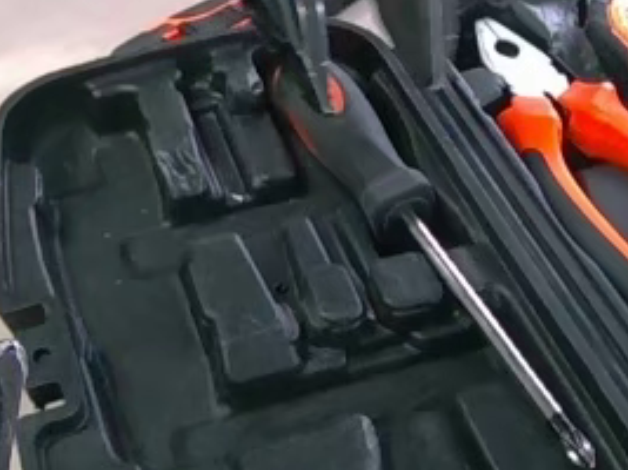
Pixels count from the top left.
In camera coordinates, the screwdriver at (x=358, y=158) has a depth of 28.1cm.
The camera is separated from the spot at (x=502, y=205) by 26.6cm.
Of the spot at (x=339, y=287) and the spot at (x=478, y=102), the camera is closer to the spot at (x=339, y=287).
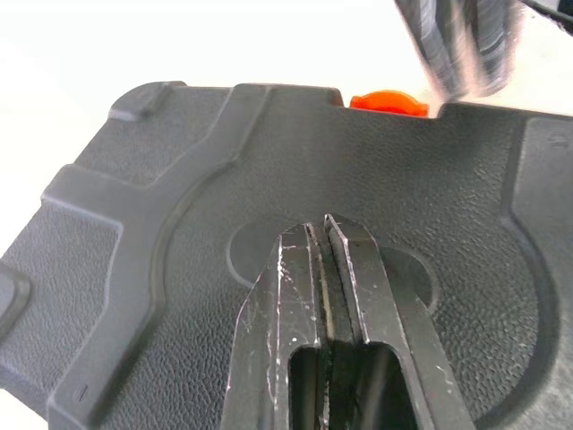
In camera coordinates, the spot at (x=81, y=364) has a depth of 10.9cm.
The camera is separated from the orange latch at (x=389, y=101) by 14.5cm.
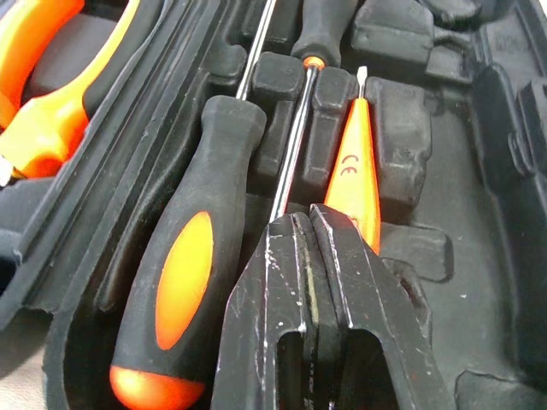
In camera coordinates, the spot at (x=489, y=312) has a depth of 10.0cm.
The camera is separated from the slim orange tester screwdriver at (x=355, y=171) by 10.3cm.
